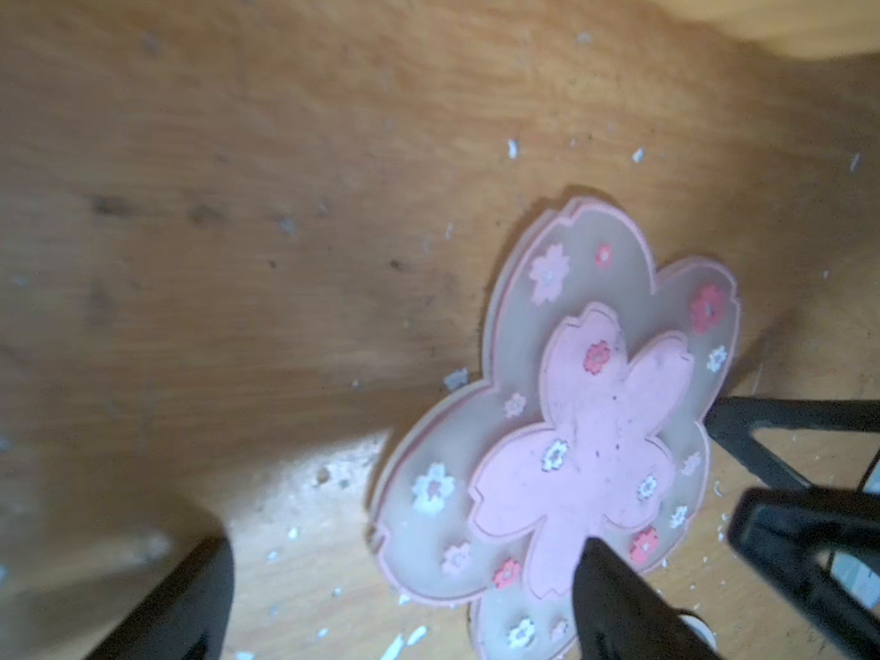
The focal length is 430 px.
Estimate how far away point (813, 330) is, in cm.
19.9
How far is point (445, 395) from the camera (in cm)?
11.3
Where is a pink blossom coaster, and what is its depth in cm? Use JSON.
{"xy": [556, 454], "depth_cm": 13.6}
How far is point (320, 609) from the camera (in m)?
0.111
